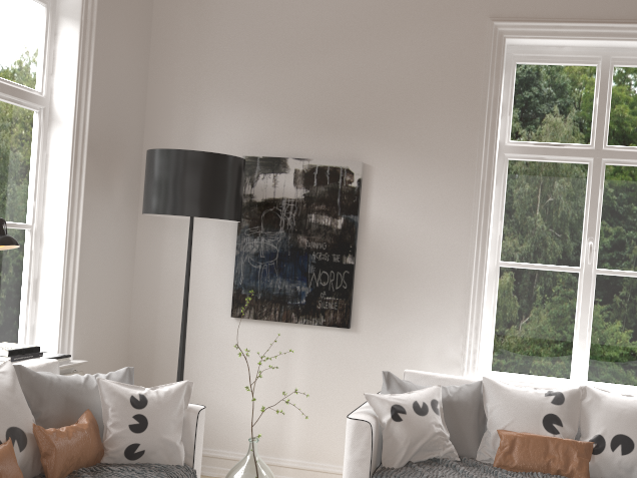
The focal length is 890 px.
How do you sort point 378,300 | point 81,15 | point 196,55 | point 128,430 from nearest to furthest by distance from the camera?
point 128,430, point 81,15, point 378,300, point 196,55

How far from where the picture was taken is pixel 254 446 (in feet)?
14.1

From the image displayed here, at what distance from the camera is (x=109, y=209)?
4845 mm

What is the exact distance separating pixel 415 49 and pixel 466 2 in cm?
36

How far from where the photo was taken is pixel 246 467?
4.25 m

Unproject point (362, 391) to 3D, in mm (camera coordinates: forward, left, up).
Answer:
(4818, -238, -832)

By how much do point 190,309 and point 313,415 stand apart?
36.6 inches

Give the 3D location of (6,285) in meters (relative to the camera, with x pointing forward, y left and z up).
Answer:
(4.33, 1.51, -0.22)

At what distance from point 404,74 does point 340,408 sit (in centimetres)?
185

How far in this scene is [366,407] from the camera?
3.92 meters

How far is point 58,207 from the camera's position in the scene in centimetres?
450

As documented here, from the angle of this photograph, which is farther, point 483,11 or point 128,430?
point 483,11

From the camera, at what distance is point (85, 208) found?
4.60 metres

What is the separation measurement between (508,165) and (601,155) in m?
0.49

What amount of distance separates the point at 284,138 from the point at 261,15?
71cm

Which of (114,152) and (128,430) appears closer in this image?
(128,430)

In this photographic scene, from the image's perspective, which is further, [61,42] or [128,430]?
[61,42]

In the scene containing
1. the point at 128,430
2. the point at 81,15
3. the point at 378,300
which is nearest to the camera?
the point at 128,430

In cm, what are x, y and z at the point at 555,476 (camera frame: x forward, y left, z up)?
(370, -100, -100)

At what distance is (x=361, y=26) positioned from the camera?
16.0ft

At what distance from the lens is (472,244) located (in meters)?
4.69

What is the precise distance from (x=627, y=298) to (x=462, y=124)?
128cm

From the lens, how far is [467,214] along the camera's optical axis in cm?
471
